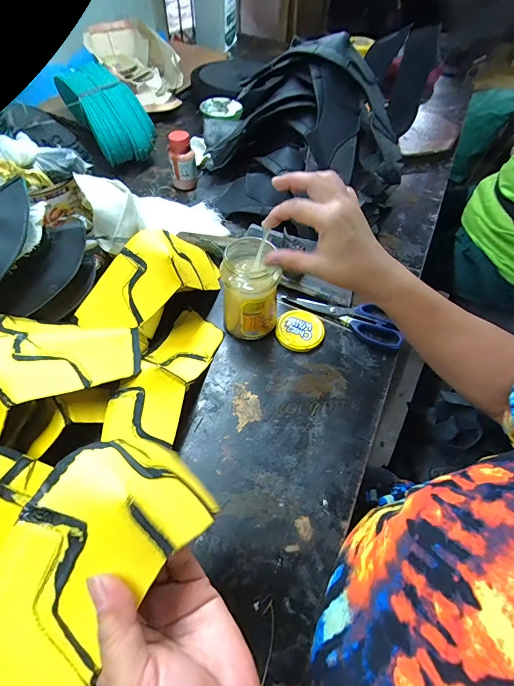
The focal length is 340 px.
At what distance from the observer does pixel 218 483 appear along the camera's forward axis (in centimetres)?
38.1

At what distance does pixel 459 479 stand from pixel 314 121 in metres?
0.573

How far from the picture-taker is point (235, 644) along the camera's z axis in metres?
0.201

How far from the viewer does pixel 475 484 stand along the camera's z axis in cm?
22.9

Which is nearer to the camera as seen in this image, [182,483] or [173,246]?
[182,483]

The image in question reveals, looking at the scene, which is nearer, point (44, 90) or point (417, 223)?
point (417, 223)

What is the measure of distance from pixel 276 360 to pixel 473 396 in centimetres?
24.0

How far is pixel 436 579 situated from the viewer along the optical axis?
0.205m

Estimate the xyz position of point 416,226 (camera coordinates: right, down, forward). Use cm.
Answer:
(31.3, -22.8, 65.8)

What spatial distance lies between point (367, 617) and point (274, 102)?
2.256 ft

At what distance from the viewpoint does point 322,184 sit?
0.341 meters

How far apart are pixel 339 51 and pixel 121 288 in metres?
0.481

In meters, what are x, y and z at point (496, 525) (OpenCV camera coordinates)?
(0.142, 0.108, 0.198)

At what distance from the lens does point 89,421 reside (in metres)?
0.376

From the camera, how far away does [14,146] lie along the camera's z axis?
473 millimetres

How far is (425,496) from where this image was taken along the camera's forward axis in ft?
0.806

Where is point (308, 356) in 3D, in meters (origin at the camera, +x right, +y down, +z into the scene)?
(0.075, 0.019, 0.484)

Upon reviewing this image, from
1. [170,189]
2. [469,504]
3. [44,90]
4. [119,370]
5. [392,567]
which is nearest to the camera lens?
[469,504]

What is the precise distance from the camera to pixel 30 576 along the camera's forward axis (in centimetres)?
18.8

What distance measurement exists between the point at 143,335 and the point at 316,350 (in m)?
0.250

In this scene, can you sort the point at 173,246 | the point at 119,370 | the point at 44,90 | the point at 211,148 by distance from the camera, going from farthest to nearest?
the point at 44,90 → the point at 211,148 → the point at 173,246 → the point at 119,370

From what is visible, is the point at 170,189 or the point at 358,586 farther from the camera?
the point at 170,189

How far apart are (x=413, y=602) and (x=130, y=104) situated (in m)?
0.886
